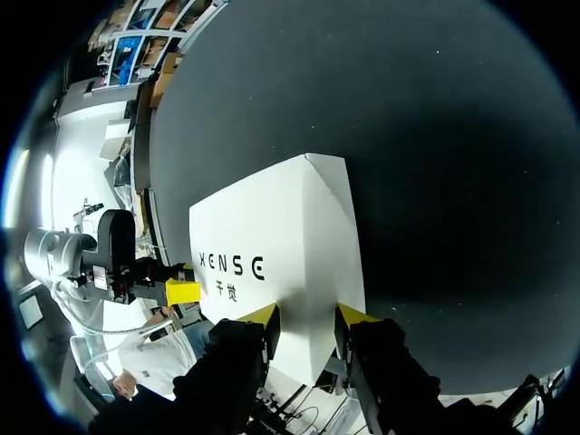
Distance of the spot at <366, 179> from camera < 25 centimeters?
[a] No
[b] Yes
[b] Yes
What's the depth to the spot at <292, 305>?
[a] 6.8 centimeters
[b] 16.2 centimeters
[c] 10.5 centimeters
[d] 24.9 centimeters
[c] 10.5 centimeters
Is it more than 25 centimeters from the camera to the box at <282, 227>?
[a] No
[b] Yes
[a] No
depth from camera for the spot at <177, 155>
[a] 19.8 centimeters
[b] 54.2 centimeters
[c] 11.9 centimeters
[d] 32.7 centimeters
[d] 32.7 centimeters
Not the pixel distance, the real one: how far is the spot at <366, 179> from the box at <282, 227>?
[a] 10.9 centimeters
[b] 6.5 centimeters
[b] 6.5 centimeters
